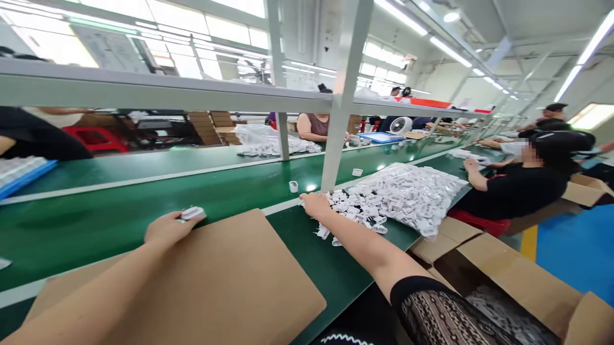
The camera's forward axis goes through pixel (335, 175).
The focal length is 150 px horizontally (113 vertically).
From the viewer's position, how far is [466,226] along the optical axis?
2.299 feet

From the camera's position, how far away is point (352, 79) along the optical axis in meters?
0.346

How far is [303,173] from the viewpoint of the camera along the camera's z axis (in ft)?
3.390

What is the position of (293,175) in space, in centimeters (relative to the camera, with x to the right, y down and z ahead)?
(-27.5, 0.0, 98.7)

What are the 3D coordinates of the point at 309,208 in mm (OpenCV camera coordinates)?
(-76, 133, 449)

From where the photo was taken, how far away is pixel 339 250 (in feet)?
1.323

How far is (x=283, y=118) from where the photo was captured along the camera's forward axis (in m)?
0.741

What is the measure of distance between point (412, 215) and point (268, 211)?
48.2cm

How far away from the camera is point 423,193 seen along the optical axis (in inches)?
21.43

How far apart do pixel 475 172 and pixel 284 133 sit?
3.730 feet

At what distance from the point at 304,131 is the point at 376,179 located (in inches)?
36.09

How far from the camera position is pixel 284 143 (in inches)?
32.30

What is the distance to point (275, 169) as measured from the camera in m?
1.053

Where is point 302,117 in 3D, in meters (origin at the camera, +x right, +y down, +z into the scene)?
(-0.269, -0.644, 1.253)

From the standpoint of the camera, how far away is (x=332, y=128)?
0.424 meters

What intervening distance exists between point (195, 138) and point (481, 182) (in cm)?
379.5

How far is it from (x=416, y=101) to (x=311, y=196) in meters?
0.769
